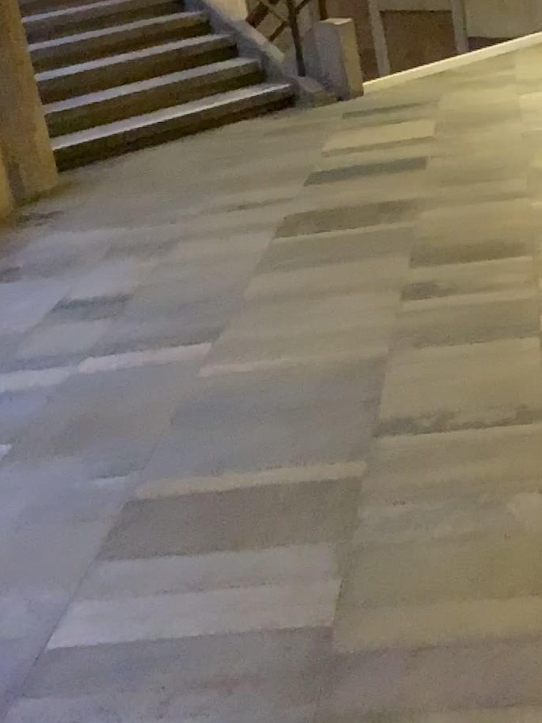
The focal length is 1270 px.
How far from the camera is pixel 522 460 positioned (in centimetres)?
301

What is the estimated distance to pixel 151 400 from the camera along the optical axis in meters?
3.79

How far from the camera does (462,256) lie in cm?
447

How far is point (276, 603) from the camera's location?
8.69 ft

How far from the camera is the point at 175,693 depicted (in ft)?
7.98

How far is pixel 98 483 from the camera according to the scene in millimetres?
3338

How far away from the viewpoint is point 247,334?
163 inches

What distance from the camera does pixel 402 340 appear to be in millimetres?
3850

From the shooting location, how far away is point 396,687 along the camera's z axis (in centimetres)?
231
